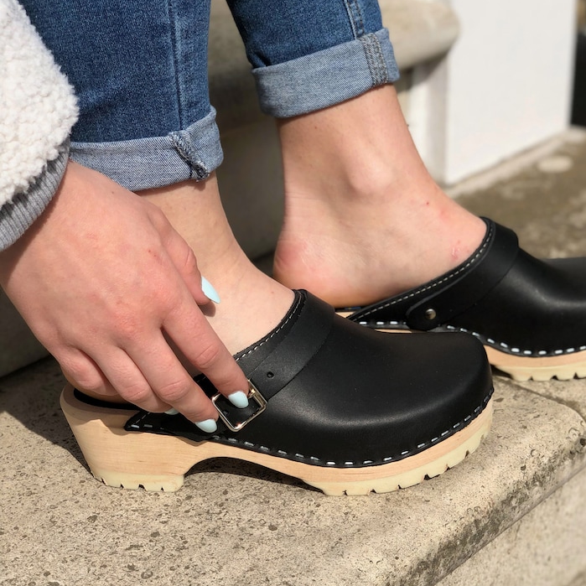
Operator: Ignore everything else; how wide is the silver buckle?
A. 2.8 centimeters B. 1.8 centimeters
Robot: A.
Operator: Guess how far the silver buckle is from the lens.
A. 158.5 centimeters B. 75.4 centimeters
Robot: B.
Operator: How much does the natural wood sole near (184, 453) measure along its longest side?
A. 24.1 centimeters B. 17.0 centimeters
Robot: A.
